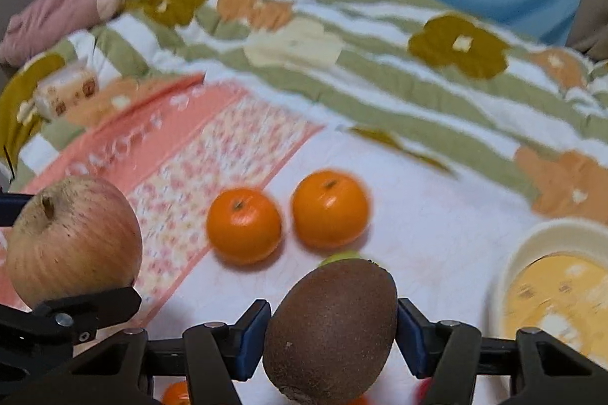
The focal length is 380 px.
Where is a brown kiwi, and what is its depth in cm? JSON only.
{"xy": [331, 331], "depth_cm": 11.5}
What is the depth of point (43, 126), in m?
0.64
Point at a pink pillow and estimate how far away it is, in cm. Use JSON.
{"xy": [59, 11], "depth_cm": 68.5}
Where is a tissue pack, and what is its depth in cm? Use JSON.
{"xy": [66, 91], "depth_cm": 63.1}
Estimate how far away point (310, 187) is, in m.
0.27
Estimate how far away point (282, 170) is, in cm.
33.6
